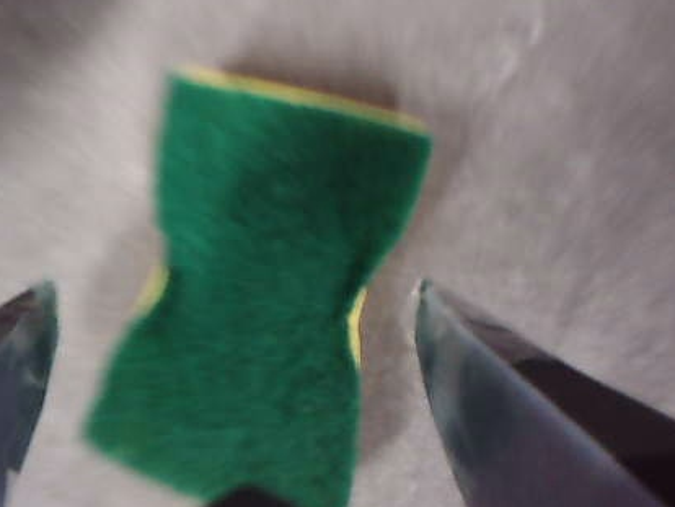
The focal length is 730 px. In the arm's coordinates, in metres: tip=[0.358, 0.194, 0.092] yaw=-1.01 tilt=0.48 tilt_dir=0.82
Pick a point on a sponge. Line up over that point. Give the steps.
Sponge: at (266, 317)
Where the gripper would land: (260, 283)
Offset right in the image ≈ 0.002 m
Offset up in the image ≈ -0.007 m
Image right, in the arm's axes = (cos(yaw), sin(yaw)) = (cos(-1.01), sin(-1.01)) = (0.532, -0.847)
Image up, in the arm's axes = (-sin(yaw), cos(yaw)) = (0.847, 0.532)
Move = offset right × image right + offset up × image up = 0.002 × (0.532, -0.847) + (-0.007) × (0.847, 0.532) = (-0.005, -0.005) m
Goal = tip + move = (0.358, 0.194) + (-0.005, -0.005) = (0.353, 0.189) m
Length of the move = √((-0.005)² + (-0.005)²) = 0.007 m
Lined up to begin with (within 0.02 m)? 0.007 < 0.02, so yes
